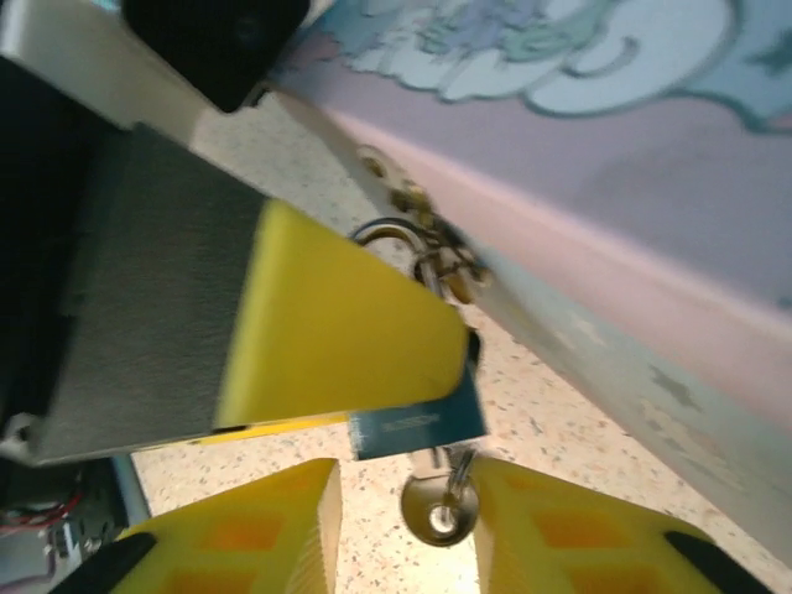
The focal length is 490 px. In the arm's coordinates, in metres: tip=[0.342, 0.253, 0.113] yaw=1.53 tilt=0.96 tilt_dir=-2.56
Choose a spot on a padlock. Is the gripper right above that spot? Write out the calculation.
Padlock: pixel (415, 427)
Going straight down, the gripper lands at: (590, 459)
Gap right in the picture ≈ 0.009 m, after correcting for the viewing angle (in raw pixels, the point is left of the landing spot)
Gap up in the picture ≈ 0.009 m
Picture right, in the arm's axes = (cos(yaw), sin(yaw)) = (cos(1.53), sin(1.53)) = (0.041, 0.999)
Picture up, in the arm's axes = (-sin(yaw), cos(yaw)) = (-0.999, 0.041)
Move = gap right * picture right + gap up * picture up = 0.009 * (0.041, 0.999) + 0.009 * (-0.999, 0.041) = (-0.009, 0.009) m
Target = tip + move = (0.342, 0.253) + (-0.009, 0.009) = (0.333, 0.262) m
Distance to move = sqrt((-0.009)^2 + 0.009^2) = 0.013 m
Lined up (within 0.02 m)? 0.013 < 0.02, so yes
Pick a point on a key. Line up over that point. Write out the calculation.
Key: pixel (436, 510)
Going straight down, the gripper lands at: (590, 459)
Gap right in the picture ≈ 0.008 m, after correcting for the viewing angle (in raw pixels, the point is left of the landing spot)
Gap up in the picture ≈ -0.005 m
Picture right, in the arm's axes = (cos(yaw), sin(yaw)) = (cos(1.53), sin(1.53)) = (0.041, 0.999)
Picture up, in the arm's axes = (-sin(yaw), cos(yaw)) = (-0.999, 0.041)
Move = gap right * picture right + gap up * picture up = 0.008 * (0.041, 0.999) + (-0.005) * (-0.999, 0.041) = (0.005, 0.008) m
Target = tip + move = (0.342, 0.253) + (0.005, 0.008) = (0.347, 0.261) m
Distance to move = sqrt(0.005^2 + 0.008^2) = 0.009 m
Lined up already (within 0.02 m)? 0.009 < 0.02, so yes
